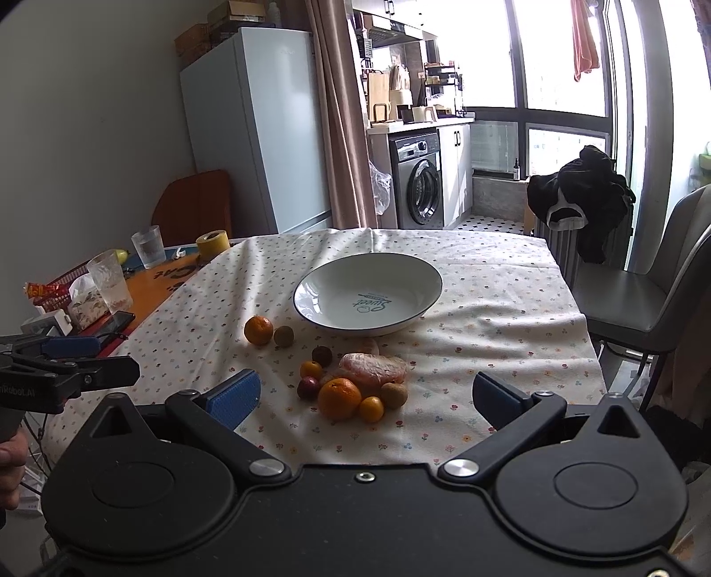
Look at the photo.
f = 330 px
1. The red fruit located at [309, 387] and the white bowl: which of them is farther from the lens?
I think the white bowl.
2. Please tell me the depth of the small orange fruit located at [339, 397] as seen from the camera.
Roughly 0.300 m from the viewpoint.
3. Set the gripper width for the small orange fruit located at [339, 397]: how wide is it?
It's about 0.042 m across.
